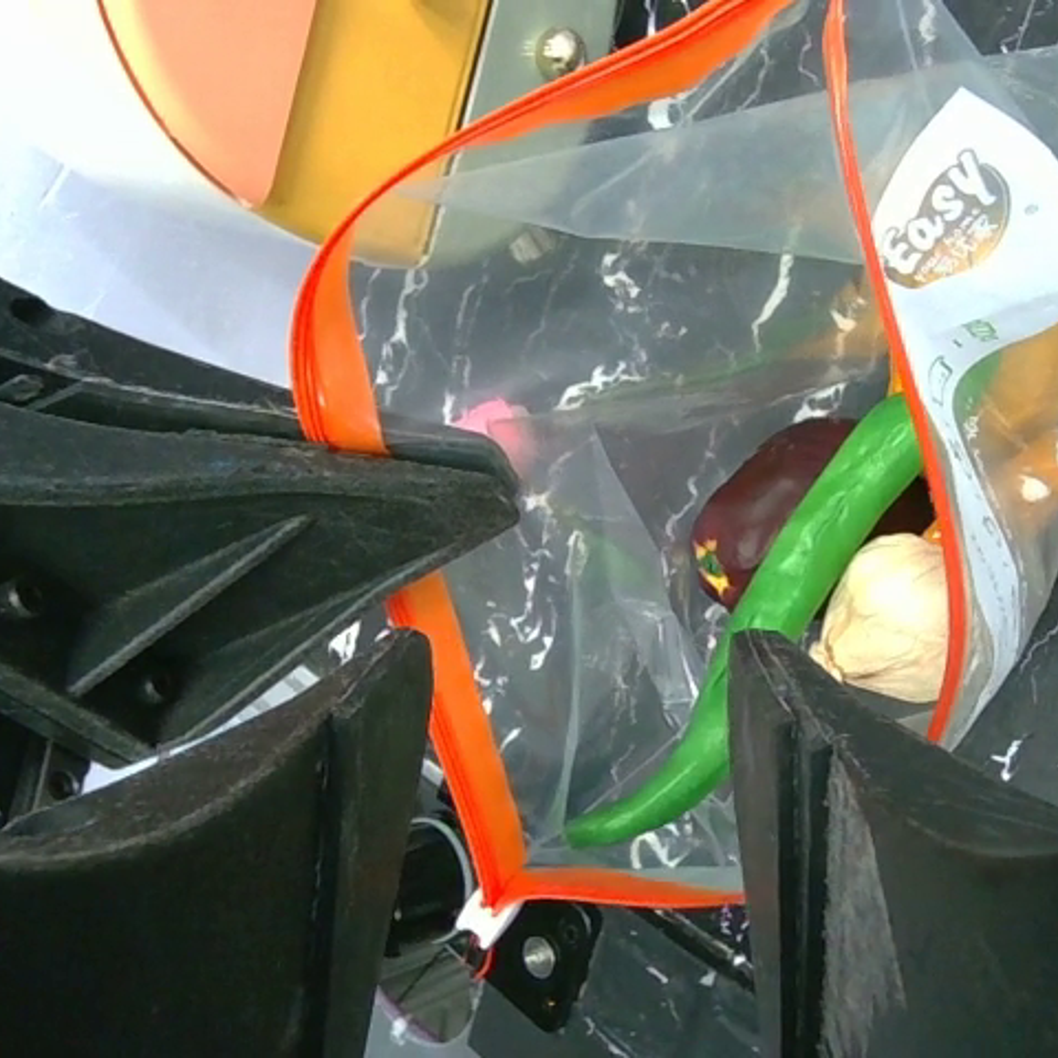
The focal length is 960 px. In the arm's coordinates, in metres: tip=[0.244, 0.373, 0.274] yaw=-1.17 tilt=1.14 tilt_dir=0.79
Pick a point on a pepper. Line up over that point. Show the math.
Pepper: pixel (871, 472)
Where the gripper would land: (921, 647)
Error right in the picture ≈ -0.010 m
Error up in the picture ≈ 0.049 m
Picture right, in the arm's axes = (cos(yaw), sin(yaw)) = (cos(-1.17), sin(-1.17)) = (0.390, -0.921)
Picture up, in the arm's axes = (-sin(yaw), cos(yaw)) = (0.921, 0.390)
Move = error right · picture right + error up · picture up = -0.010 · (0.390, -0.921) + 0.049 · (0.921, 0.390) = (0.041, 0.028) m
Target = tip + move = (0.244, 0.373) + (0.041, 0.028) = (0.285, 0.401) m
Distance to move = √(0.041² + 0.028²) = 0.050 m
Already lined up (within 0.02 m)? 0.050 ≥ 0.02, so no
